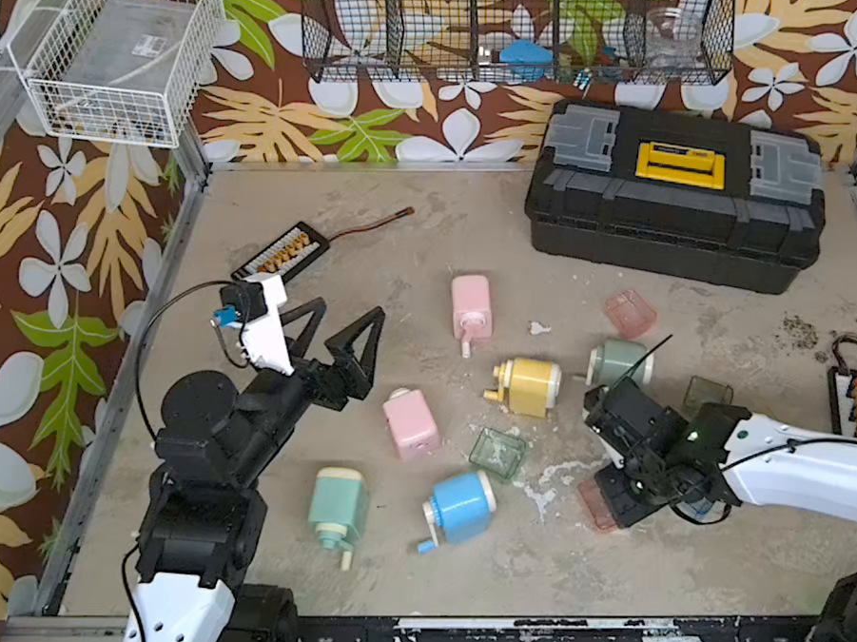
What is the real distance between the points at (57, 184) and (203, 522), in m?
0.539
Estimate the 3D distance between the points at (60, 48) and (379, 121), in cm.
49.4
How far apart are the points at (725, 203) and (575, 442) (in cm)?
37.9
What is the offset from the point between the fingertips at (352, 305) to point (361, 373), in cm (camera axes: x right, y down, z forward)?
2.2, 5.7, -6.6
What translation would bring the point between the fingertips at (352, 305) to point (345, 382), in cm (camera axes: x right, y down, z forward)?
0.7, 6.6, -6.5
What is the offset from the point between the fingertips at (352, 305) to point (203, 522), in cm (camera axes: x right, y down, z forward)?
-8.4, 15.5, -16.7
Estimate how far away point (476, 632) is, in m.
0.783
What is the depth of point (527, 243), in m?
1.117
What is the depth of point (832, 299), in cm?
105.9
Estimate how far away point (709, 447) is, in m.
0.613
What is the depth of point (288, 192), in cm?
121.2
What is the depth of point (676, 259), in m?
0.994
